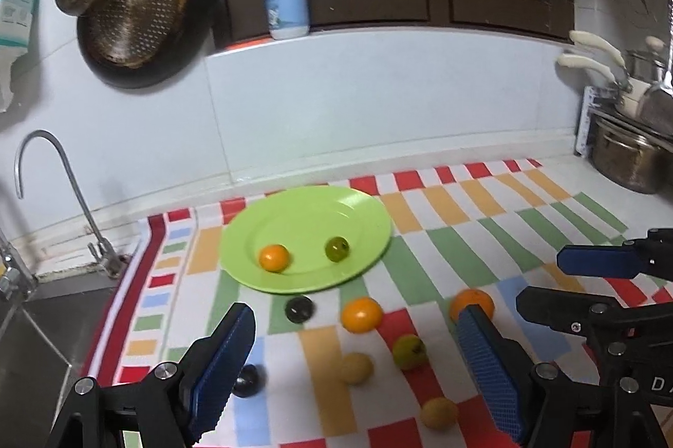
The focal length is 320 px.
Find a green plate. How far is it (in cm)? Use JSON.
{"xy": [303, 217], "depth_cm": 43.6}
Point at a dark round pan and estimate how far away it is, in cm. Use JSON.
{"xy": [152, 25], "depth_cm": 27.9}
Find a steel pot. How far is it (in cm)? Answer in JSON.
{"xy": [623, 157], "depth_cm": 44.0}
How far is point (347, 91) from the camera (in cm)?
44.1
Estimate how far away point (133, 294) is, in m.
0.333
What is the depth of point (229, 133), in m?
0.432
